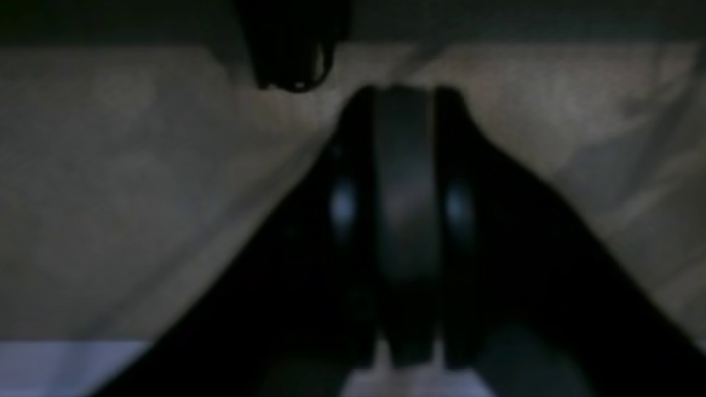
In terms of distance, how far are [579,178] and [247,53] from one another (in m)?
0.474

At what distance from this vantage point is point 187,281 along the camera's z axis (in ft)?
3.592

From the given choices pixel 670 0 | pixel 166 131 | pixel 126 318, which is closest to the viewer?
pixel 670 0

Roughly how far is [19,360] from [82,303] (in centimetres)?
20.3

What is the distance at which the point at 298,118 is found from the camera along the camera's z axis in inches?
33.81

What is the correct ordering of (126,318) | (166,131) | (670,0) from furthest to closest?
(126,318)
(166,131)
(670,0)

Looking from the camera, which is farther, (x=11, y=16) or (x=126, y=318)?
(x=126, y=318)

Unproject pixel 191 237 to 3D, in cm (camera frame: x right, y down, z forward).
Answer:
(-23.6, 5.8, 102.6)

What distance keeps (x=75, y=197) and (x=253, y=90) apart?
330mm

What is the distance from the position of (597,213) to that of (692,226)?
154mm

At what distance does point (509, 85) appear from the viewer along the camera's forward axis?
31.58 inches

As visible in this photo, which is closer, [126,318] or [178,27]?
[178,27]

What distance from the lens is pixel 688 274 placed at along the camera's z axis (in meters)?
1.032

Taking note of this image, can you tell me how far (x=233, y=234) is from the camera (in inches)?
39.89

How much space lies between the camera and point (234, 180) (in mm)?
943

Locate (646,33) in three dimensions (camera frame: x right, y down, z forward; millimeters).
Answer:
(342, -193, 737)

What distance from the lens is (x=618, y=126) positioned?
0.834 m

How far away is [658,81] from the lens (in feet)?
2.566

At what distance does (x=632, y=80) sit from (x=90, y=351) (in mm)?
1027

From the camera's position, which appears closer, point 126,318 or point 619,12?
point 619,12

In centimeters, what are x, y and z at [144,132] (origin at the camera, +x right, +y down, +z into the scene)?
(-26.4, -8.5, 88.8)

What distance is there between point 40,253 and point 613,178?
0.856 meters

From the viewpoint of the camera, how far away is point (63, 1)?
2.504ft
